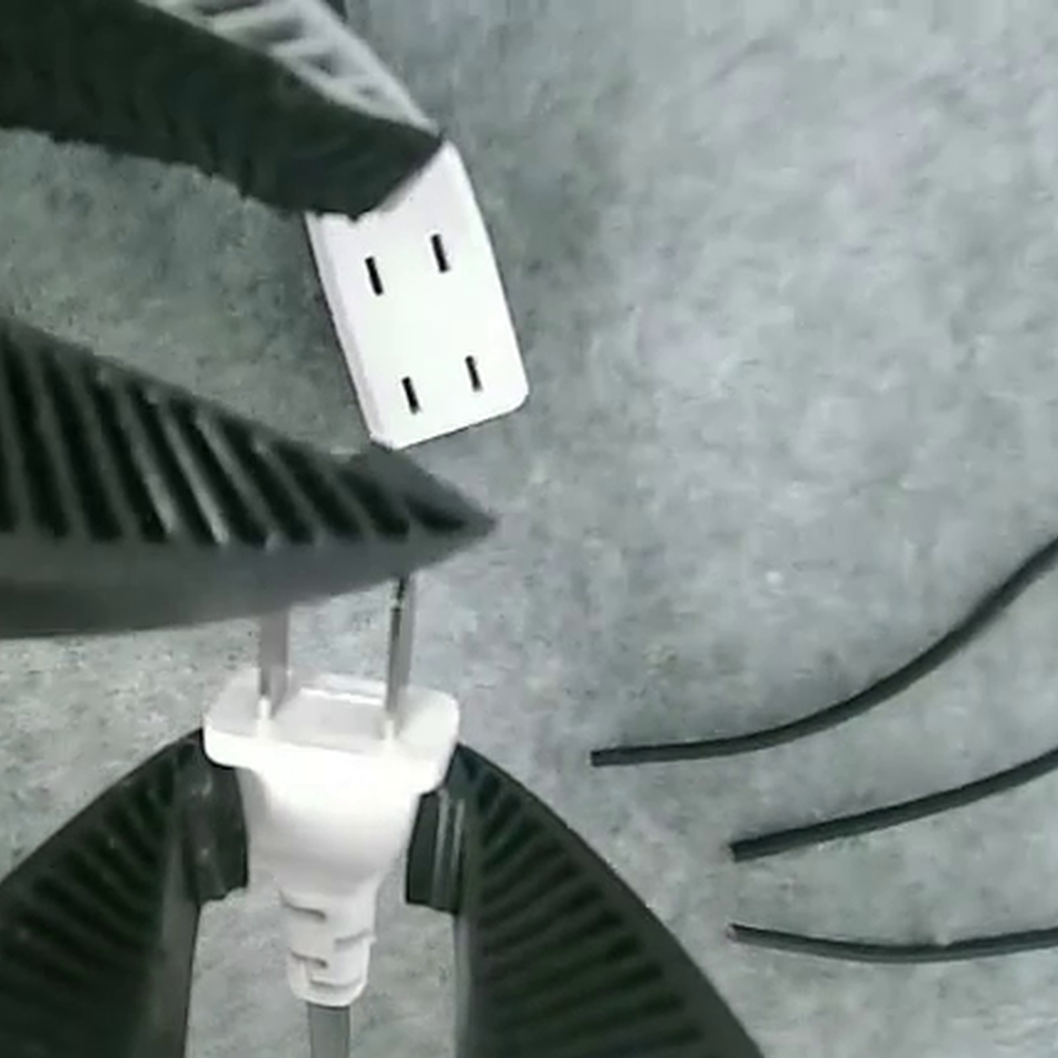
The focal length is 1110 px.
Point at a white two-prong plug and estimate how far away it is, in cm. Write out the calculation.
Position in the image: (334, 753)
Endpoints: (249, 834), (447, 764)
Apparent size = √((447 − 249)² + (834 − 764)²) = 210 px
True size ≈ 2.2 cm
Distance from the camera = focal length × true size / apparent size = 1110 × 2.2 / 210 = 11.6 cm
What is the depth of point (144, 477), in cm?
7.9
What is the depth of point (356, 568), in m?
0.088
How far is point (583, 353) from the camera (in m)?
0.223
